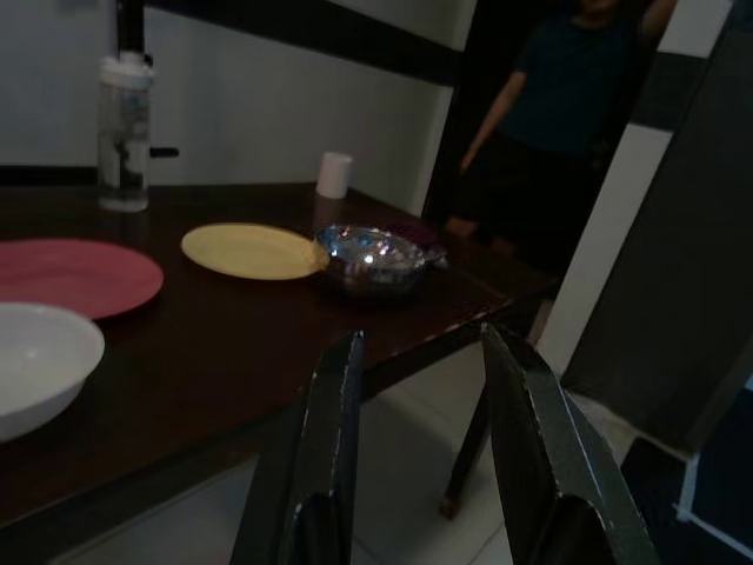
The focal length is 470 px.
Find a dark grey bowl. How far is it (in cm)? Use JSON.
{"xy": [391, 273], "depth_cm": 60.8}
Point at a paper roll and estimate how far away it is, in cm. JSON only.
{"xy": [335, 164], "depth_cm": 110.0}
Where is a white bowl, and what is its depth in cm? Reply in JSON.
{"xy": [51, 346], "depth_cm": 38.0}
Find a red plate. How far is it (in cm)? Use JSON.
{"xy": [95, 279], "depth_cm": 54.9}
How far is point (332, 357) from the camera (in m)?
0.095
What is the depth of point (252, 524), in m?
0.063
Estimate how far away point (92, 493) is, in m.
0.307
